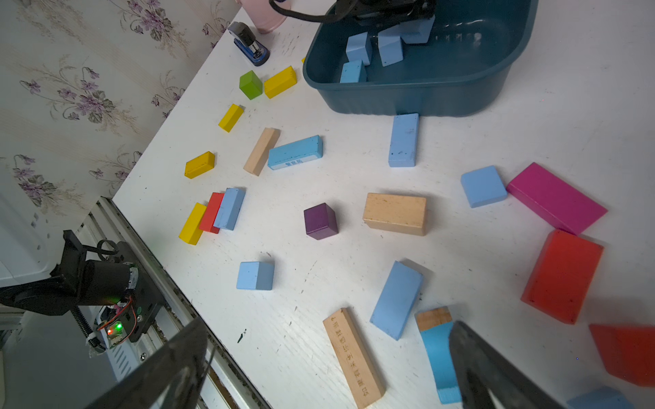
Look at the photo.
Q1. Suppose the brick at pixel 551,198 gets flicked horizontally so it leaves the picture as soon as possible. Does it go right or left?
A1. right

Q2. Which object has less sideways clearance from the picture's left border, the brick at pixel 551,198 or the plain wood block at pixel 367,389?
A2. the plain wood block

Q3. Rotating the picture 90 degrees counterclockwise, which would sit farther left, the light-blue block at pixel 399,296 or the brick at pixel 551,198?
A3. the brick

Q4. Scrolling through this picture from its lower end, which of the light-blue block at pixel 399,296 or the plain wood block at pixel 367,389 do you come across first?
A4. the plain wood block

